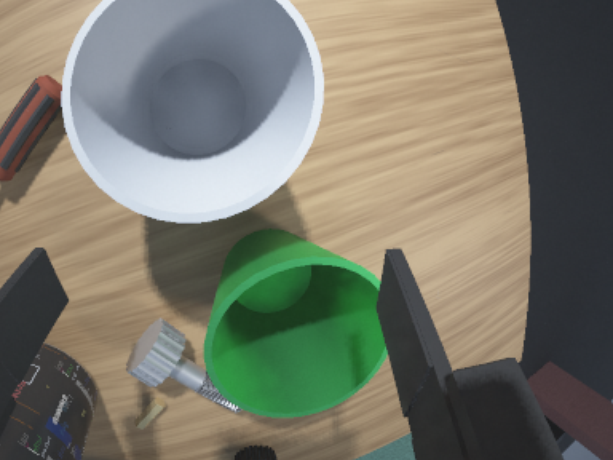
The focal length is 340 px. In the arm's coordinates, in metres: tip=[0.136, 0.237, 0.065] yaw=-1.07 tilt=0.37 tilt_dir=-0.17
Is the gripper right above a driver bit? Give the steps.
Driver bit: pixel (150, 412)
Where the gripper would land: (201, 211)
Error right in the picture ≈ -0.054 m
Error up in the picture ≈ -0.138 m
Picture right, in the arm's axes = (cos(yaw), sin(yaw)) = (cos(-1.07), sin(-1.07)) = (0.480, -0.877)
Picture up, in the arm's axes = (-sin(yaw), cos(yaw)) = (0.877, 0.480)
Move = error right × picture right + error up × picture up = -0.054 × (0.480, -0.877) + (-0.138) × (0.877, 0.480) = (-0.147, -0.019) m
Goal = tip + move = (0.136, 0.237) + (-0.147, -0.019) = (-0.011, 0.218) m
Distance to move = √((-0.147)² + (-0.019)²) = 0.148 m
Lined up (within 0.02 m)? 0.148 ≥ 0.02, so no
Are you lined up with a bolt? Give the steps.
Bolt: pixel (165, 356)
Where the gripper would land: (201, 211)
Error right in the picture ≈ -0.028 m
Error up in the picture ≈ -0.069 m
Picture right, in the arm's axes = (cos(yaw), sin(yaw)) = (cos(-1.07), sin(-1.07)) = (0.480, -0.877)
Picture up, in the arm's axes = (-sin(yaw), cos(yaw)) = (0.877, 0.480)
Move = error right × picture right + error up × picture up = -0.028 × (0.480, -0.877) + (-0.069) × (0.877, 0.480) = (-0.074, -0.009) m
Goal = tip + move = (0.136, 0.237) + (-0.074, -0.009) = (0.062, 0.228) m
Distance to move = √((-0.074)² + (-0.009)²) = 0.075 m
Lined up (within 0.02 m)? 0.075 ≥ 0.02, so no
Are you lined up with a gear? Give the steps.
Gear: pixel (256, 459)
Where the gripper would land: (201, 211)
Error right in the picture ≈ 0.015 m
Error up in the picture ≈ -0.198 m
Picture right, in the arm's axes = (cos(yaw), sin(yaw)) = (cos(-1.07), sin(-1.07)) = (0.480, -0.877)
Picture up, in the arm's axes = (-sin(yaw), cos(yaw)) = (0.877, 0.480)
Move = error right × picture right + error up × picture up = 0.015 × (0.480, -0.877) + (-0.198) × (0.877, 0.480) = (-0.166, -0.108) m
Goal = tip + move = (0.136, 0.237) + (-0.166, -0.108) = (-0.030, 0.129) m
Distance to move = √((-0.166)² + (-0.108)²) = 0.198 m
Lined up (within 0.02 m)? 0.198 ≥ 0.02, so no
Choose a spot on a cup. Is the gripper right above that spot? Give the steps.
Cup: pixel (192, 91)
Where the gripper would land: (201, 211)
Error right in the picture ≈ -0.002 m
Error up in the picture ≈ 0.064 m
Picture right, in the arm's axes = (cos(yaw), sin(yaw)) = (cos(-1.07), sin(-1.07)) = (0.480, -0.877)
Picture up, in the arm's axes = (-sin(yaw), cos(yaw)) = (0.877, 0.480)
Move = error right × picture right + error up × picture up = -0.002 × (0.480, -0.877) + 0.064 × (0.877, 0.480) = (0.055, 0.032) m
Goal = tip + move = (0.136, 0.237) + (0.055, 0.032) = (0.191, 0.269) m
Distance to move = √(0.055² + 0.032²) = 0.064 m
Lined up (within 0.02 m)? 0.064 ≥ 0.02, so no
